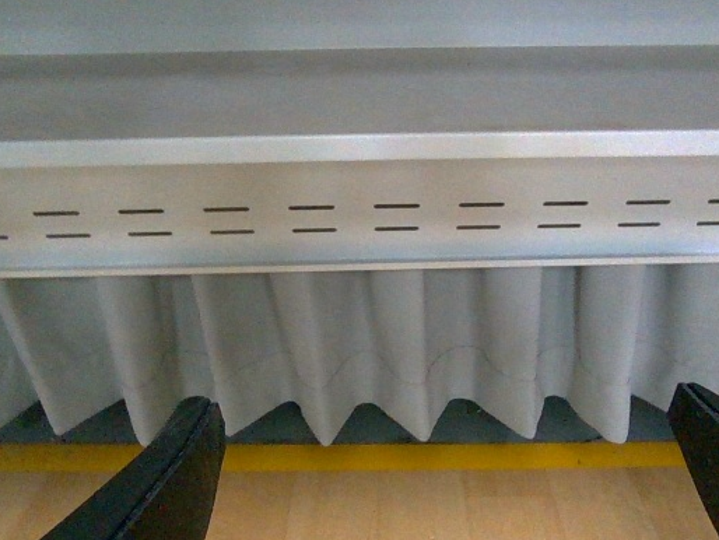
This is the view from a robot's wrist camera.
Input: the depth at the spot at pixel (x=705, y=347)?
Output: 28.1 inches
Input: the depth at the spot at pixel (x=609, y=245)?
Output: 25.5 inches
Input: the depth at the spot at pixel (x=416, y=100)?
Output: 18.8 inches
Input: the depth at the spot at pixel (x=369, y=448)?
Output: 30.9 inches
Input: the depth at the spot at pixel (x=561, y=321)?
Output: 29.5 inches
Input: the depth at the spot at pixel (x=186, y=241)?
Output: 25.9 inches
